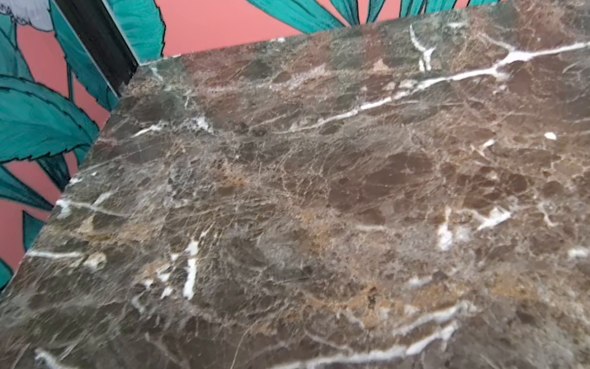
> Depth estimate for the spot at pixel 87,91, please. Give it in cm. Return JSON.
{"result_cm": 42.6}
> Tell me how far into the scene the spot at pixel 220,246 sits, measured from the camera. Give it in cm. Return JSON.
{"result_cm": 23.9}
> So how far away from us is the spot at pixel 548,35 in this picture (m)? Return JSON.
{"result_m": 0.296}
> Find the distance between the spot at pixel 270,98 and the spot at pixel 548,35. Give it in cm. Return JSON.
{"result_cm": 22.9}
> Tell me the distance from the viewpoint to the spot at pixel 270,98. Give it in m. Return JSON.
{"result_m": 0.339}
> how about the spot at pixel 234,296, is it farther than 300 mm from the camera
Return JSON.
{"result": false}
